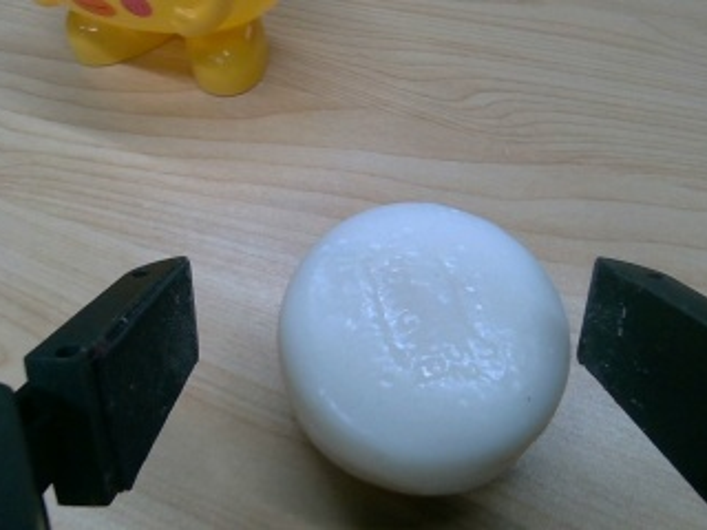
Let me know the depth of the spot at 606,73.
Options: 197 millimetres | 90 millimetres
197 millimetres
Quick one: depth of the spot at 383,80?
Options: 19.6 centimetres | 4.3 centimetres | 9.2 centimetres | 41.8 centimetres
19.6 centimetres
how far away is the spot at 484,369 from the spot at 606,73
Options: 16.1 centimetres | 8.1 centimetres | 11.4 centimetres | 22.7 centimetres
16.1 centimetres
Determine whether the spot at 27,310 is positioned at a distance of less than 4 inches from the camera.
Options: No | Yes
No
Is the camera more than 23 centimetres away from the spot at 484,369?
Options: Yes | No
No
